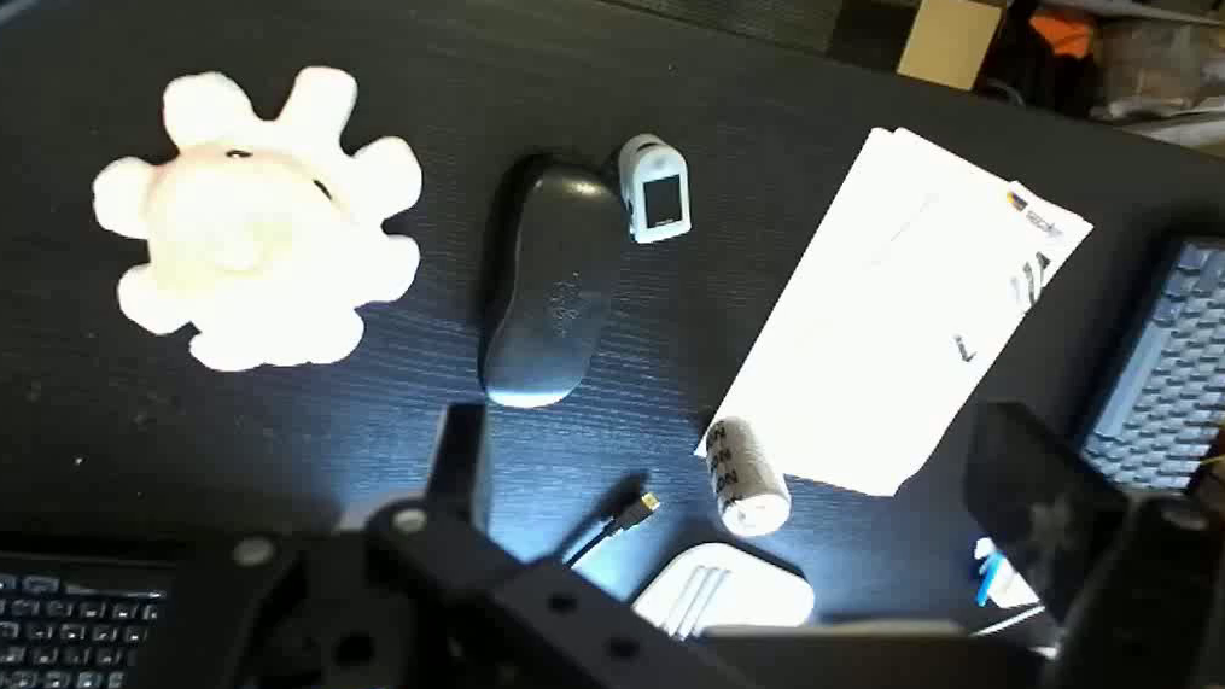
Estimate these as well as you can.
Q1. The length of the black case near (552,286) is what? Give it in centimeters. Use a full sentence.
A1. Based on the photo, the length of the black case near (552,286) is estimated at 16.7 cm.

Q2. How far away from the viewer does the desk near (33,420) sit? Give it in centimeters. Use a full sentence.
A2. The distance between the lens and the desk near (33,420) is 54.3 cm.

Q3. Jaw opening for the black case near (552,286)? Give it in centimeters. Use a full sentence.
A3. To grasp the black case near (552,286), the gripper must open about 8.7 cm.

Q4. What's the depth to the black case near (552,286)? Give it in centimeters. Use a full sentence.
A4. Measured from the camera, the black case near (552,286) is 54.9 cm away.

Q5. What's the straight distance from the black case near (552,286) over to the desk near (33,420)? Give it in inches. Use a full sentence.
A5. The straight-line distance between the black case near (552,286) and the desk near (33,420) is 12.9 in.

